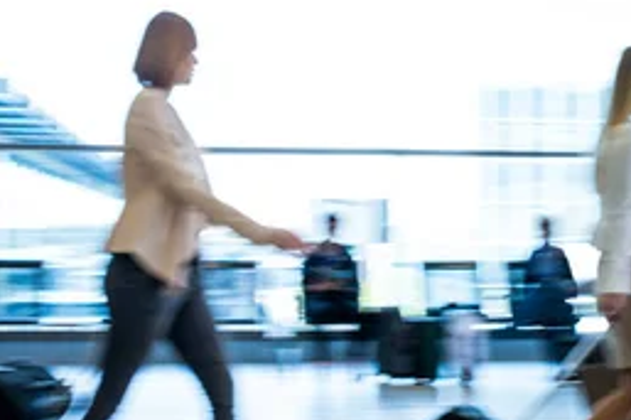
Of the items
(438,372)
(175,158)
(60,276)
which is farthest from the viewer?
(60,276)

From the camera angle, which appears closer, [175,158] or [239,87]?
[175,158]

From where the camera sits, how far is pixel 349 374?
12.9m

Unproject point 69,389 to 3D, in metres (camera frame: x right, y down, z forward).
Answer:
(-0.88, 0.65, 5.29)

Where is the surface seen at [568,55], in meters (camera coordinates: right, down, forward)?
(2.69, -1.65, 15.15)

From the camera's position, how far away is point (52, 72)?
48.8 ft

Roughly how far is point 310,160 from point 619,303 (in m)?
9.86

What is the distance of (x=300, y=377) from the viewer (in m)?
12.6

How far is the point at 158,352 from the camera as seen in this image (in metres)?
14.5

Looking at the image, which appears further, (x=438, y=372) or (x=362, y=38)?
(x=362, y=38)

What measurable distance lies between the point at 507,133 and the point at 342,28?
80.7 inches

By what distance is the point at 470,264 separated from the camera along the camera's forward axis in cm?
1450

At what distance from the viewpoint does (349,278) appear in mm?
13072

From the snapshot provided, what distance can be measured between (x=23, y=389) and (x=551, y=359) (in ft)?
29.6

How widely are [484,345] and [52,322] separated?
4305mm

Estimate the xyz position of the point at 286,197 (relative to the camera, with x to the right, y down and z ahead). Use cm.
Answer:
(-30, -13, 1488)

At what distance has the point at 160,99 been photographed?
4675 millimetres

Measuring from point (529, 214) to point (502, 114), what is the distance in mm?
1100

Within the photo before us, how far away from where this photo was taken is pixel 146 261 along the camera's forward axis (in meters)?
4.53

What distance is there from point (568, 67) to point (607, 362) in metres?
9.88

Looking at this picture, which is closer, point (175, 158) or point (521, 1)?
point (175, 158)

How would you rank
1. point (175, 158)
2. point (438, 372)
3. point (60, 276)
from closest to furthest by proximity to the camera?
1. point (175, 158)
2. point (438, 372)
3. point (60, 276)

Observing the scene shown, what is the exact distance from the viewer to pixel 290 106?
14.9m
